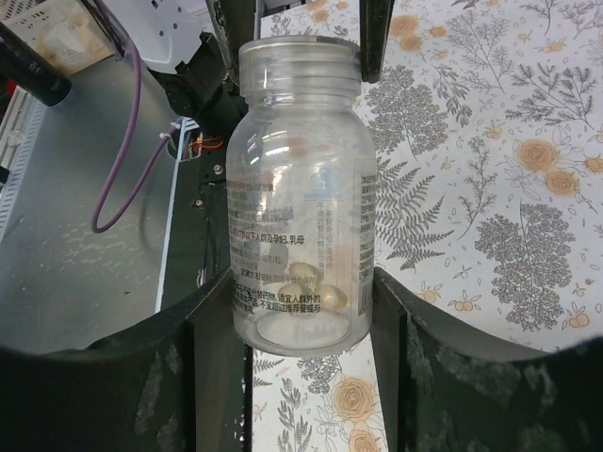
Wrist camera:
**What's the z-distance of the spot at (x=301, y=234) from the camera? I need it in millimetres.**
108 millimetres.

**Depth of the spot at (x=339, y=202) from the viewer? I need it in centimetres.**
11.0 centimetres.

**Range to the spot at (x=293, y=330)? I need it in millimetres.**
112 millimetres.

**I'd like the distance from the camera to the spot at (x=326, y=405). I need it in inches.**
14.5 inches.

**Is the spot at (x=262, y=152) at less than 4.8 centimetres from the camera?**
No.

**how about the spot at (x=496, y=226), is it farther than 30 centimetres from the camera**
Yes.

